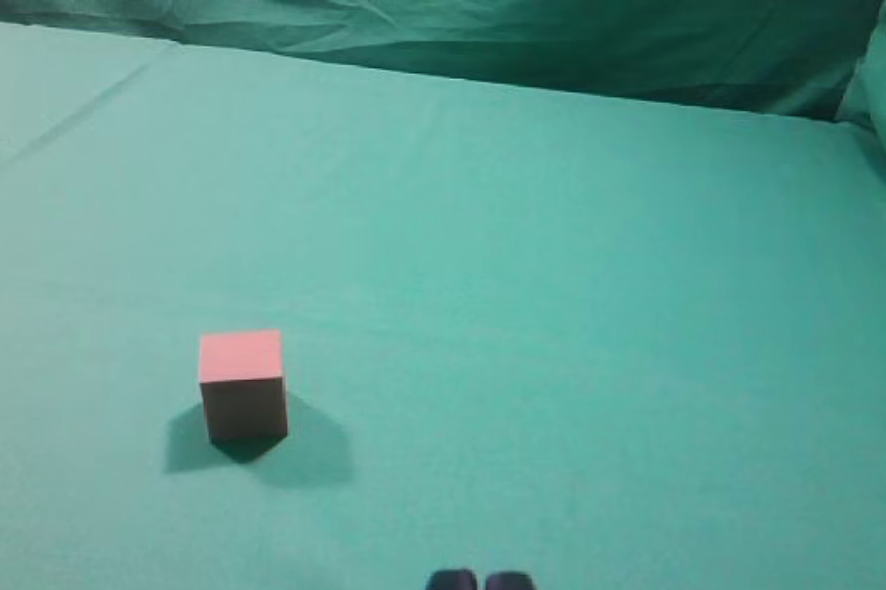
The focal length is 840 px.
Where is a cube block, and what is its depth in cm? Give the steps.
Pixel: (243, 385)
Endpoints: (239, 332), (246, 436)
Size in pixels = √((246 - 239)² + (436 - 332)²) = 104 px
Actual size ≈ 4.0 cm
Depth = focal length · actual size / size in pixels = 840 · 4.0 / 104 = 32.3 cm
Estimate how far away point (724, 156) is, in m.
0.533
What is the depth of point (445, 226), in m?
0.455
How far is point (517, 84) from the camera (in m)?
0.652
